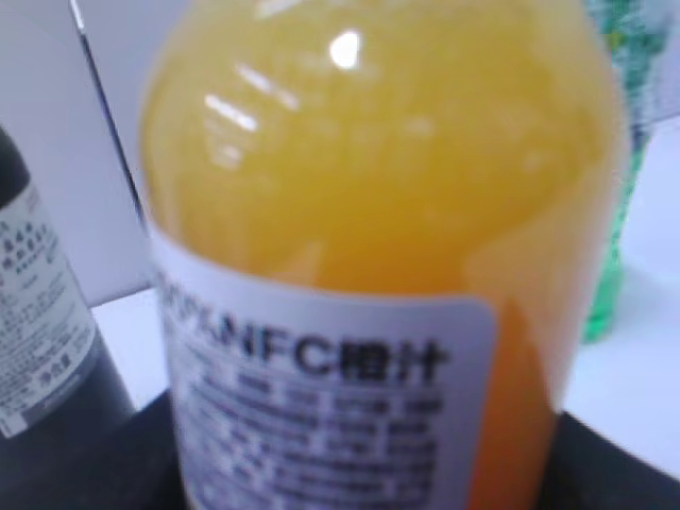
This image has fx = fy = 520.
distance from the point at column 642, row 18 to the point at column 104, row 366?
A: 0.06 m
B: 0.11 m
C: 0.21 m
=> C
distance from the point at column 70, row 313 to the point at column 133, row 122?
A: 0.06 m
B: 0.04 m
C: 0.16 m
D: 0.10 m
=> C
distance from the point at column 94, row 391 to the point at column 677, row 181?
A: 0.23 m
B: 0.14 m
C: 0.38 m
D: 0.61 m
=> C
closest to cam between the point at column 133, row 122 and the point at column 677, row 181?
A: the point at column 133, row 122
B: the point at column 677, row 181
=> A
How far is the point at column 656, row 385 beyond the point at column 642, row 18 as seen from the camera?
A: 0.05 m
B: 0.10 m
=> A
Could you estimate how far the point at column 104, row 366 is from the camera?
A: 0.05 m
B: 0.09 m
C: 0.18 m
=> C
